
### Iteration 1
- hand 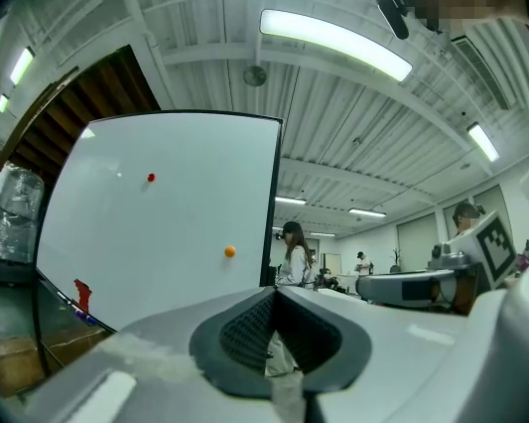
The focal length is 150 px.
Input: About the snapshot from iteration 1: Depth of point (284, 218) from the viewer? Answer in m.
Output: 4.31
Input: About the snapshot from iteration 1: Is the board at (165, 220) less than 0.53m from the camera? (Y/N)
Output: Y

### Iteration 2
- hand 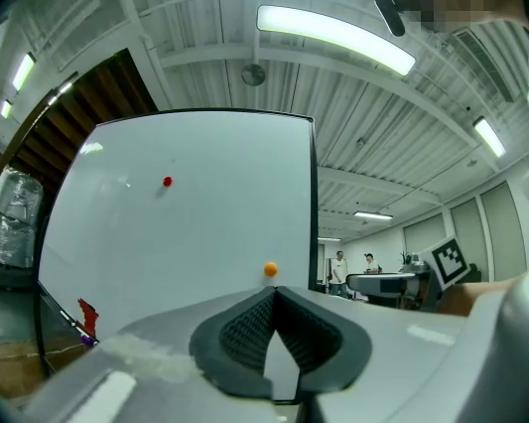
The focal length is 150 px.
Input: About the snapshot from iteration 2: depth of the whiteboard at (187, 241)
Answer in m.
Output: 0.32
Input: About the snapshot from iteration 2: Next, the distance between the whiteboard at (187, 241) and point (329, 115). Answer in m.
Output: 1.94
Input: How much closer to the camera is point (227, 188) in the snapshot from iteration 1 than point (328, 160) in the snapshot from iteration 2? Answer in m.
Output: 1.79
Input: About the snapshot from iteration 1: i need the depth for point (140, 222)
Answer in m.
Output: 0.39
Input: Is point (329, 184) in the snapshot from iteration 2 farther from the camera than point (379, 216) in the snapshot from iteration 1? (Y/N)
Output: N
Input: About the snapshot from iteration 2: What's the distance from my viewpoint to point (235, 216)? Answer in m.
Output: 0.35
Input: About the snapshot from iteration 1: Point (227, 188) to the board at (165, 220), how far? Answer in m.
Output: 0.21
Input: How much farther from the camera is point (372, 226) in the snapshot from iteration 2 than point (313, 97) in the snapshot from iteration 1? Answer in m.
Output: 2.70
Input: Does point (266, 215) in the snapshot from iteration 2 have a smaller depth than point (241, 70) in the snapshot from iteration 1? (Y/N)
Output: Y
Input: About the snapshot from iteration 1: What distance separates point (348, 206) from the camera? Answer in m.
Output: 3.90
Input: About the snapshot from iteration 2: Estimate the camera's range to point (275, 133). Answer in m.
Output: 0.45
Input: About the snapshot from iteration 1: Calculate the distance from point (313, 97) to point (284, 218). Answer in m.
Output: 3.28
